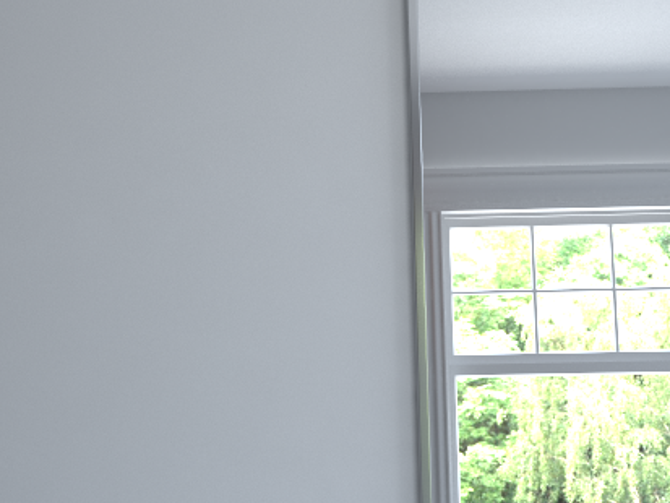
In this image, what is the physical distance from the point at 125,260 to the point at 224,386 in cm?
25

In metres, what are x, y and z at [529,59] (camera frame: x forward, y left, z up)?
(2.25, -0.30, 0.30)

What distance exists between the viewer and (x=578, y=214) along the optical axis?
220 centimetres

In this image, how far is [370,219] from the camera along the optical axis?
7.34 ft

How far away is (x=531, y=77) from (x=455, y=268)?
327mm

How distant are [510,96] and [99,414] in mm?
800

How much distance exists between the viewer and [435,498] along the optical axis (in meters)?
2.12

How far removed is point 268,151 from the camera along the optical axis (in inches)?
89.1

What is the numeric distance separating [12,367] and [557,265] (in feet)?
2.78

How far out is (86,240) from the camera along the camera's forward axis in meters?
2.24

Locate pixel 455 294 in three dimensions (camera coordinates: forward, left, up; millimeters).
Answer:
(2182, -182, -65)

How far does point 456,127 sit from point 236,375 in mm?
513

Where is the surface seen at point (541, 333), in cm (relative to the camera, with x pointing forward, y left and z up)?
(217, -31, -12)

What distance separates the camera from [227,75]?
229 cm

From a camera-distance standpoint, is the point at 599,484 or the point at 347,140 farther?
the point at 347,140

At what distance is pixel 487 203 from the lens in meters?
2.21

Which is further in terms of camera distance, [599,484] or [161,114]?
[161,114]

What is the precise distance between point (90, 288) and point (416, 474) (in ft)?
1.90

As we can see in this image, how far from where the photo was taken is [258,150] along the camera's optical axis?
2262 millimetres

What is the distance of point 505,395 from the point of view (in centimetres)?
215
